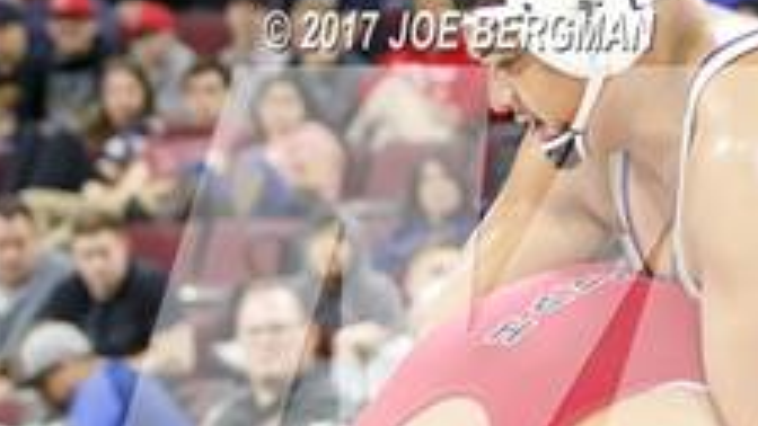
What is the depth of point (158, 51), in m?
12.062
